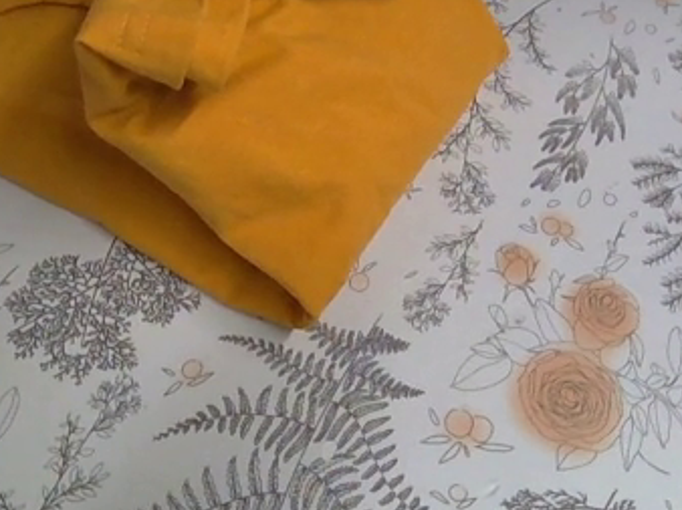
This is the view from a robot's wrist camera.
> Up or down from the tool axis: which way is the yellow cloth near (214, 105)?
Down.
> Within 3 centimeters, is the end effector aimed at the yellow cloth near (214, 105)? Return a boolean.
False
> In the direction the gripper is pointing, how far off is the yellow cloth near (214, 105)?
~0.186 meters.
